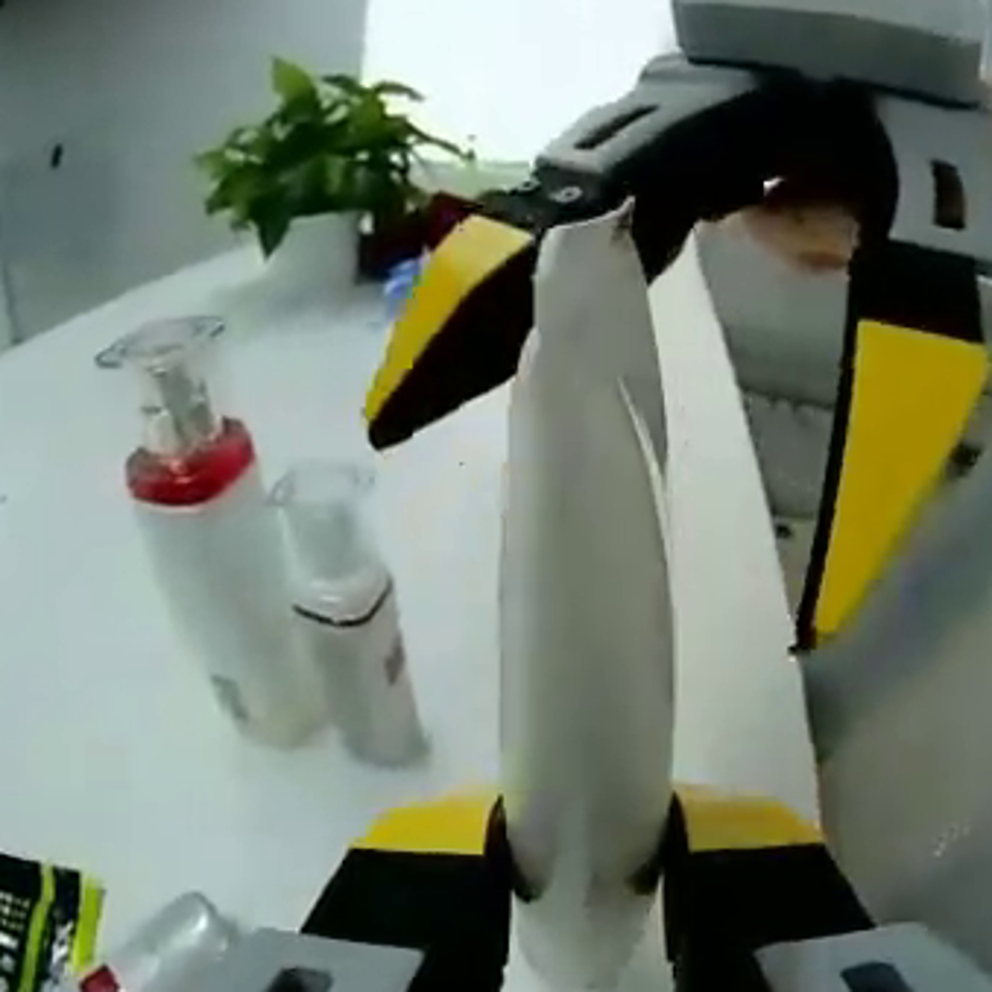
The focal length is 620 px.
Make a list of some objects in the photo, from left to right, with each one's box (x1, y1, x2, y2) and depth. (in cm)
1. clear plastic bottle: [99, 316, 322, 746], 16.6 cm
2. green potted plant: [196, 59, 471, 281], 66.7 cm
3. clear plastic bottle: [272, 462, 427, 767], 17.4 cm

